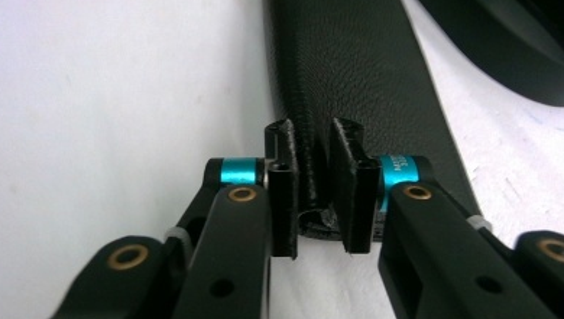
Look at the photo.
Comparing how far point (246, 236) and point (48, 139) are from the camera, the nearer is point (246, 236).
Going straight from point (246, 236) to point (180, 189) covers 0.060 m.
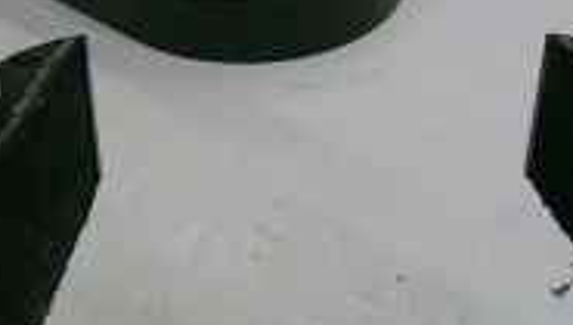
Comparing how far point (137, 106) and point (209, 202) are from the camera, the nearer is point (209, 202).
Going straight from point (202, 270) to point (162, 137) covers 0.060 m.
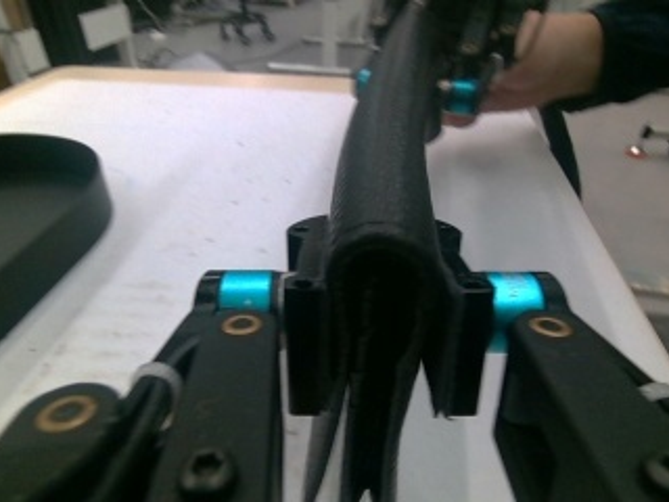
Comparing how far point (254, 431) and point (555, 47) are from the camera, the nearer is point (254, 431).
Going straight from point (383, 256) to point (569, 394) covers 0.035 m.
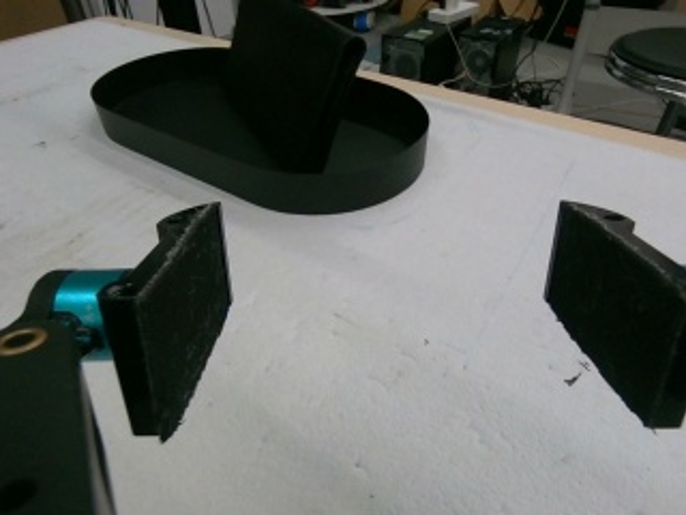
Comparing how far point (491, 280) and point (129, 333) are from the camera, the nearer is point (129, 333).
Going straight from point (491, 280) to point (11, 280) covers 0.259 m.
